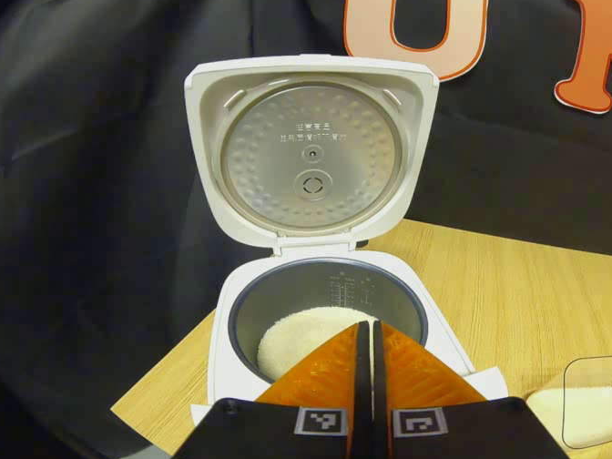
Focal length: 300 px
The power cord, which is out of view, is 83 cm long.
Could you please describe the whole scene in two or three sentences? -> A white rice cooker stands with its lid up on a pale wooden table, and there are white grains that look like rice in its pot. A gripper with orange fingers and black-and-white markers reaches in from the bottom of the photo, and a clear container with something pale in it is partly in view at the right. Behind the table is a dark cloth backdrop with large orange letters near the top.
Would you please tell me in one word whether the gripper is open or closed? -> Closed
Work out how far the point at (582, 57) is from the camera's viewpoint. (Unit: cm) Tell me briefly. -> 22.6 centimeters, roughly.
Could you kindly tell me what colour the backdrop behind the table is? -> The backdrop is black.
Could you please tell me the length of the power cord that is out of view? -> It is 83 cm.
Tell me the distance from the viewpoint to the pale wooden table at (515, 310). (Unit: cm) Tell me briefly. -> 39.8 centimeters from the camera.
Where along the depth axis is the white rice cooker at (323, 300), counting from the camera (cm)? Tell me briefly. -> That's 38.1 centimeters.
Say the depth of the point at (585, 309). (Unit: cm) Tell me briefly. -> 33.6 centimeters, roughly.
